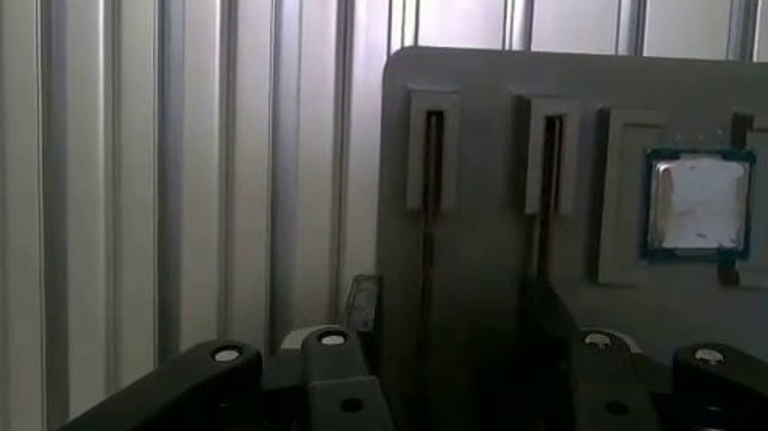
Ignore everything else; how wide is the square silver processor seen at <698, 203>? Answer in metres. 0.033 m
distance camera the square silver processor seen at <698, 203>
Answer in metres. 0.197 m
